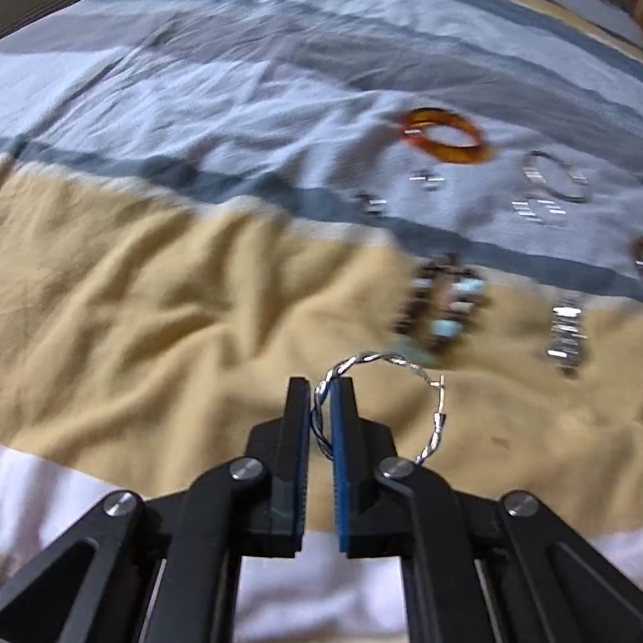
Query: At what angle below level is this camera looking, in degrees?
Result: 59
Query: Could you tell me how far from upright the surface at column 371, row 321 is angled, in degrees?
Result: 90
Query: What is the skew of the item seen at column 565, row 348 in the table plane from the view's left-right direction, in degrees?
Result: 63
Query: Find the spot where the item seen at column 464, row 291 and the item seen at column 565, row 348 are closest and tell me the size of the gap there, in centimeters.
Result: 5.4
